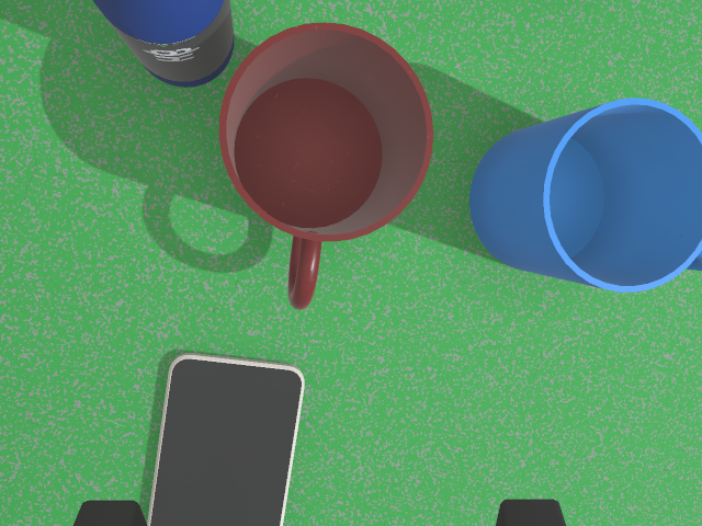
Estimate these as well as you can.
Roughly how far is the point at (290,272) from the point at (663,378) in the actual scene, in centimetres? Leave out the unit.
26.3

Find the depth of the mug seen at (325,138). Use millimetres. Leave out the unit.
336

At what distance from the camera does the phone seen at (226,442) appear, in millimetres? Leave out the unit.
338

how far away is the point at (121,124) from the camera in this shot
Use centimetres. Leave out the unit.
32.1

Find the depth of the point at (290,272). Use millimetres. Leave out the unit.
314

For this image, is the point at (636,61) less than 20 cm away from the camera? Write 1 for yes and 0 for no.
0

